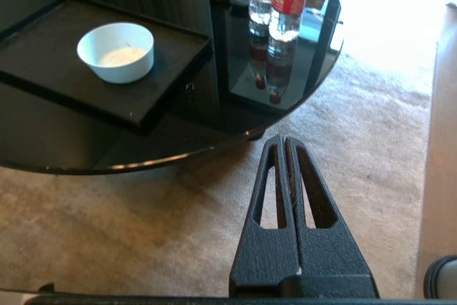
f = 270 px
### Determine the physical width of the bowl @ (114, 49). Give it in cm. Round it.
about 12 cm

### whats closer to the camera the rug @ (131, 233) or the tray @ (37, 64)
the tray

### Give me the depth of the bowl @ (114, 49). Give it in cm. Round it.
about 50 cm

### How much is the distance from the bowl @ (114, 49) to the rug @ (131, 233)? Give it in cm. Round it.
about 50 cm

